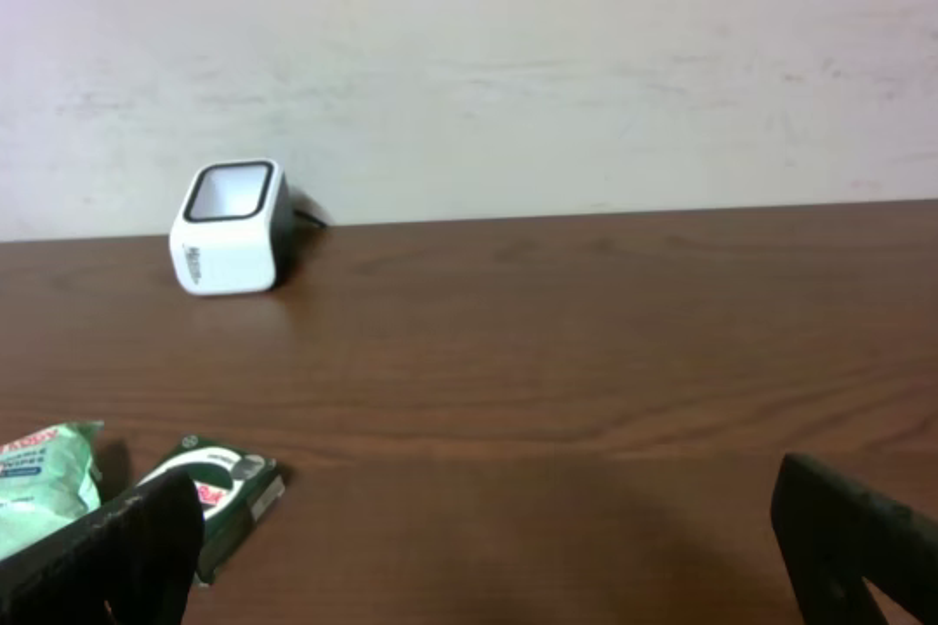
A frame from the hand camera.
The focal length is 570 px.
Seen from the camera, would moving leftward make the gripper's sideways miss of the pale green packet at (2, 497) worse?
no
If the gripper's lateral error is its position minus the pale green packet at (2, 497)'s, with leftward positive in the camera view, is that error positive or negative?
negative
